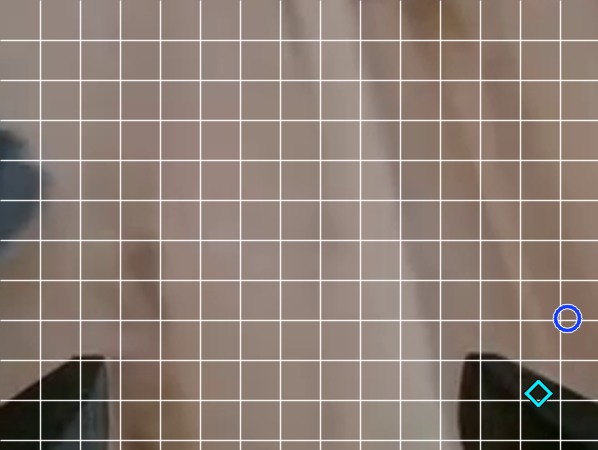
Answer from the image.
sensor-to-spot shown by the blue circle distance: 0.166 metres
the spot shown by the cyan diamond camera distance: 0.096 metres
